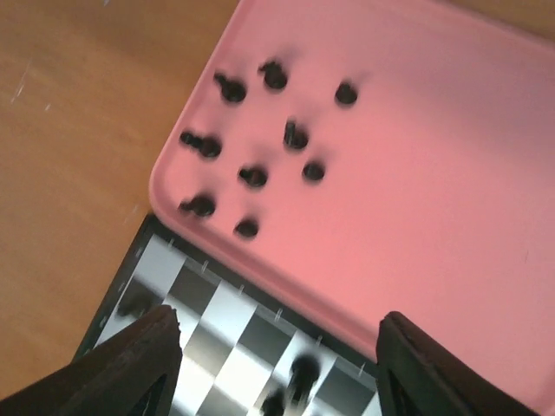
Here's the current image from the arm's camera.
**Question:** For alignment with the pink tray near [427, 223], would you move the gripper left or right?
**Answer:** Right.

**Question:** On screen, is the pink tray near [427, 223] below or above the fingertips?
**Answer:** Above.

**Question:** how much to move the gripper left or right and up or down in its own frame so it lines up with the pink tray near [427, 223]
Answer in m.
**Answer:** 0.096 metres to the right, then 0.036 metres down.

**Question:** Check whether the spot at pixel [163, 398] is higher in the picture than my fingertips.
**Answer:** No.

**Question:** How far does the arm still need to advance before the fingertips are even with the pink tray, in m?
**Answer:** 0.130 metres.

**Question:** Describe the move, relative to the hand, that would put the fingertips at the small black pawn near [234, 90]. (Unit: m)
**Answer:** 0.036 metres to the left, then 0.041 metres up, then 0.189 metres forward.

